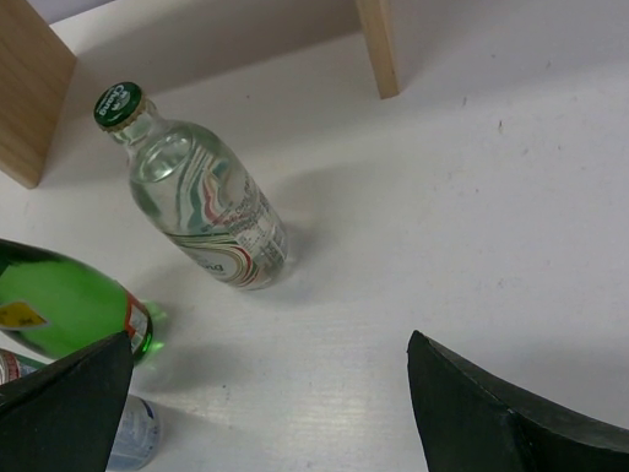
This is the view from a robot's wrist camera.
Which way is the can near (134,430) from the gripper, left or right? left
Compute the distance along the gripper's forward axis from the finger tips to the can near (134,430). 5 centimetres
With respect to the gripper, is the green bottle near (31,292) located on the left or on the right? left
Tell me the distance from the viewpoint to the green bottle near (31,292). 28 centimetres
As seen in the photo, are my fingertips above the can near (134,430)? yes
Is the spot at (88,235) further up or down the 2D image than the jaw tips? up
